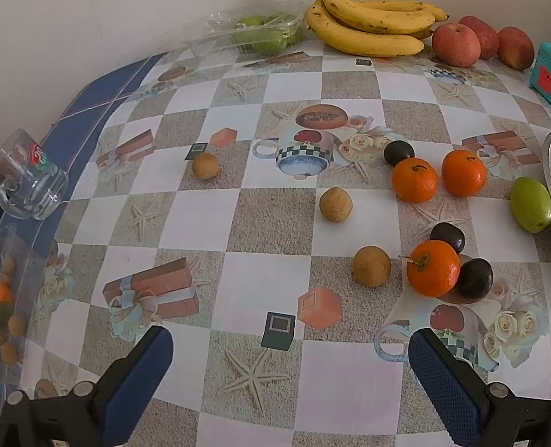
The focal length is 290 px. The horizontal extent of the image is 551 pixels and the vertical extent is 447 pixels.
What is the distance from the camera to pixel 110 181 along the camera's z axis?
0.302m

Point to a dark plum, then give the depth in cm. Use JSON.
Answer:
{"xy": [474, 279], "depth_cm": 15.3}

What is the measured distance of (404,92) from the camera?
0.279 meters

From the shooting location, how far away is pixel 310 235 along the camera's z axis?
21.5 centimetres

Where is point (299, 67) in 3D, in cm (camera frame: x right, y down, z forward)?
(2.9, -20.8, 33.7)

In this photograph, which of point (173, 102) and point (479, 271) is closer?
point (479, 271)

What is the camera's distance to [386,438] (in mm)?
130

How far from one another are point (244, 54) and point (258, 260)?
35.5 cm

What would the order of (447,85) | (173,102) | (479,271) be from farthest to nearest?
1. (173,102)
2. (447,85)
3. (479,271)

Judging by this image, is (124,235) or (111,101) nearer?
(124,235)

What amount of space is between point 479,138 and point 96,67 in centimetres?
77.3

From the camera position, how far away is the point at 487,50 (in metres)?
0.292

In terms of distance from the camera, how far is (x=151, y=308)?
0.208 metres

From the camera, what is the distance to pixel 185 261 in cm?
22.5

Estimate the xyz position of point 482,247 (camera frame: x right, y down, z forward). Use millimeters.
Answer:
(163, 16, 180)

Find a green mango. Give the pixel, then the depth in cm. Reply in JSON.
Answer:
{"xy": [531, 204], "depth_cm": 15.8}

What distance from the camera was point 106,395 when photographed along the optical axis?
0.059m

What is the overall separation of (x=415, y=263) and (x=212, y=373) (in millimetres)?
155

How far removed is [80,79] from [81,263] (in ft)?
1.977

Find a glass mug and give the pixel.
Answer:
[29,179]
